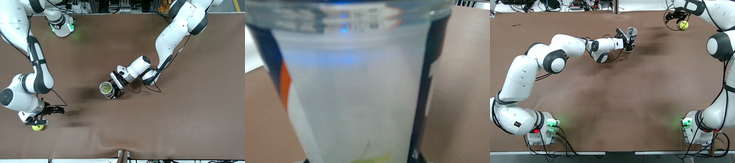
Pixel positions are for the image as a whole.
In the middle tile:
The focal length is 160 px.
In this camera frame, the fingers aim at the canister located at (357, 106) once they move up.
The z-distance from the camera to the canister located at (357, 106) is seven centimetres.
